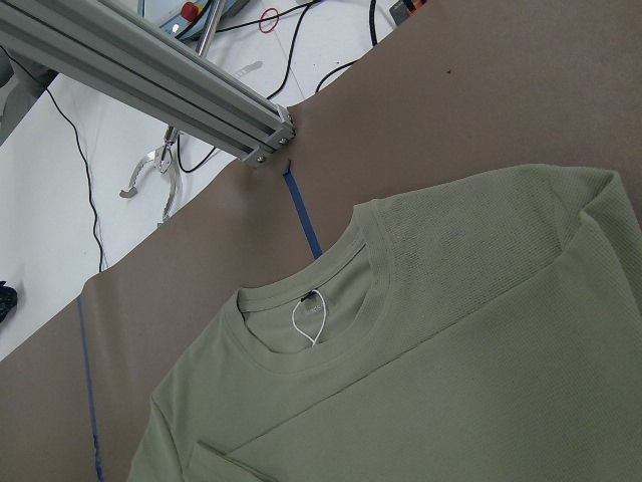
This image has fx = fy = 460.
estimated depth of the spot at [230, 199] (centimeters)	53
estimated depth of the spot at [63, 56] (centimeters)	33
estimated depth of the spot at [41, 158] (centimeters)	108
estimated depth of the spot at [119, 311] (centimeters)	61
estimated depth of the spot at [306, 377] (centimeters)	43
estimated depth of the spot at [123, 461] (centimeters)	55
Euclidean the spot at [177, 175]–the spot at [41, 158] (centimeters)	52
